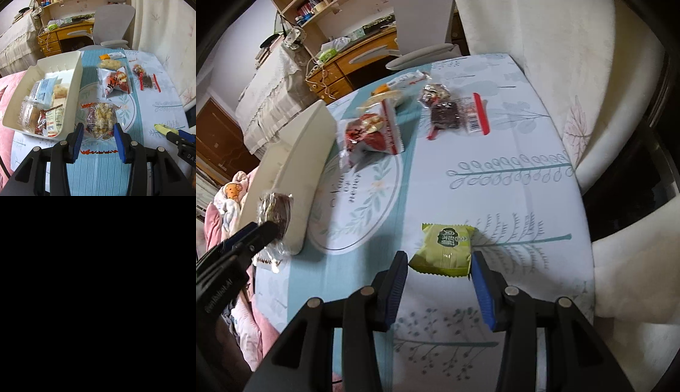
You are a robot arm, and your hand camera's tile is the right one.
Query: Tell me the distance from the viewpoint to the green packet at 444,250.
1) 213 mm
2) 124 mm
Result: 2
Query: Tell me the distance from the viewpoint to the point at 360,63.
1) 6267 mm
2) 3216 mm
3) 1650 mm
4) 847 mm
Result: 4
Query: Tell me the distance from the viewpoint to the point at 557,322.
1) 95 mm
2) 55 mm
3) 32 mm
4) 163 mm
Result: 2
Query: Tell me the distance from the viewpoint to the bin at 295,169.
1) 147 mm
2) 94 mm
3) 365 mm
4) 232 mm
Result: 4
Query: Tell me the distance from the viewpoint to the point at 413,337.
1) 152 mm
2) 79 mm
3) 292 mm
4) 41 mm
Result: 1
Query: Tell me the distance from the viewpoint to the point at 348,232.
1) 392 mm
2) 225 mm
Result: 2
